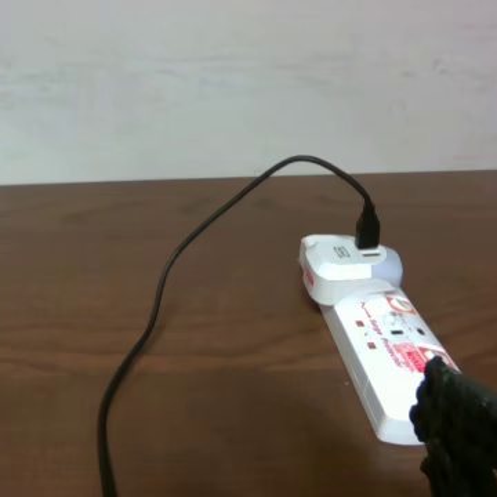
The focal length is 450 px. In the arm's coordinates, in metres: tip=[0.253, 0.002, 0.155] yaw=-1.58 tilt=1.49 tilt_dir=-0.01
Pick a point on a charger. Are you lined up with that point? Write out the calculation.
Charger: pixel (349, 268)
Spot straight below the gripper: below the image
Gap right in the image ~ 0.114 m
Gap up in the image ~ 0.212 m
Image right, in the arm's axes = (cos(yaw), sin(yaw)) = (cos(-1.58), sin(-1.58)) = (-0.009, -1.000)
Image up, in the arm's axes = (-sin(yaw), cos(yaw)) = (1.000, -0.009)
Move = gap right * image right + gap up * image up = 0.114 * (-0.009, -1.000) + 0.212 * (1.000, -0.009) = (0.211, -0.116) m
Target = tip + move = (0.253, 0.002) + (0.211, -0.116) = (0.464, -0.114) m
Length of the move = sqrt(0.211**2 + (-0.116)**2) = 0.241 m
Lined up (within 0.02 m)? 0.241 >= 0.02, so no
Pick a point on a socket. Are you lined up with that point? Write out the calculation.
Socket: pixel (380, 347)
Spot straight below the gripper: below the image
Gap right in the image ~ 0.123 m
Gap up in the image ~ 0.164 m
Image right, in the arm's axes = (cos(yaw), sin(yaw)) = (cos(-1.58), sin(-1.58)) = (-0.009, -1.000)
Image up, in the arm's axes = (-sin(yaw), cos(yaw)) = (1.000, -0.009)
Move = gap right * image right + gap up * image up = 0.123 * (-0.009, -1.000) + 0.164 * (1.000, -0.009) = (0.163, -0.124) m
Target = tip + move = (0.253, 0.002) + (0.163, -0.124) = (0.416, -0.122) m
Length of the move = sqrt(0.163**2 + (-0.124)**2) = 0.205 m
Lined up (within 0.02 m)? 0.205 >= 0.02, so no
